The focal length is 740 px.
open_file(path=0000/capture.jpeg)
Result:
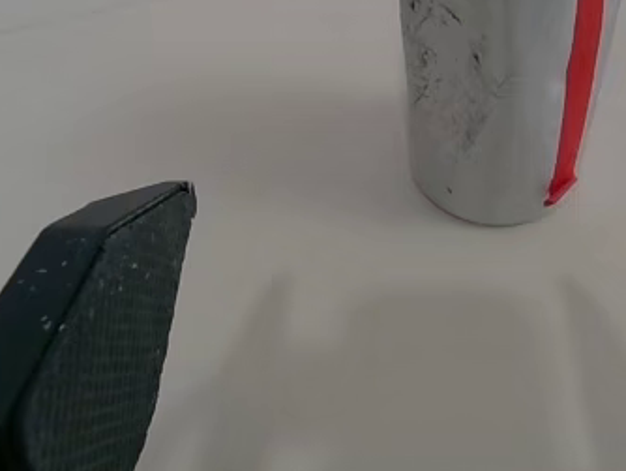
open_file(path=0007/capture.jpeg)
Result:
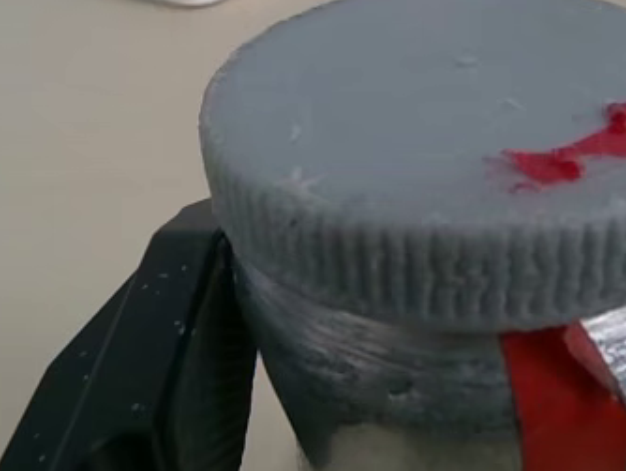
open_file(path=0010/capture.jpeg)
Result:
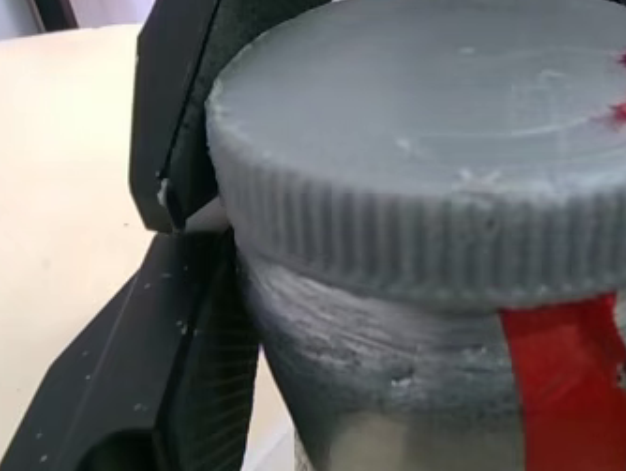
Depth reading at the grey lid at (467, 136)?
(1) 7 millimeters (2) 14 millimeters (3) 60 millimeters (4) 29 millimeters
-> 3
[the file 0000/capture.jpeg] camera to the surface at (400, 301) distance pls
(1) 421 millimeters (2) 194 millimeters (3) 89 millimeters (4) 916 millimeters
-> 2
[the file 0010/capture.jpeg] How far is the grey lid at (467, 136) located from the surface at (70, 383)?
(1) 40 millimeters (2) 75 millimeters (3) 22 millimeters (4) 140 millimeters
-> 1
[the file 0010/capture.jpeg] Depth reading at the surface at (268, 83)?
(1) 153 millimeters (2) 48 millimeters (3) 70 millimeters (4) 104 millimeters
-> 3
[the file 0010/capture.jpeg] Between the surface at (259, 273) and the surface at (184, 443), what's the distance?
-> 16 millimeters.
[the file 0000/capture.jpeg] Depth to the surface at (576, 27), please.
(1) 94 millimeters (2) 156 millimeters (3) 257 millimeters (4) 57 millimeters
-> 2
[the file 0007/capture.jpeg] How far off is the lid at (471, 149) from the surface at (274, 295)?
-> 21 millimeters.
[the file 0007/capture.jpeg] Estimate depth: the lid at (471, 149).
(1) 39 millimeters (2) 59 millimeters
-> 2
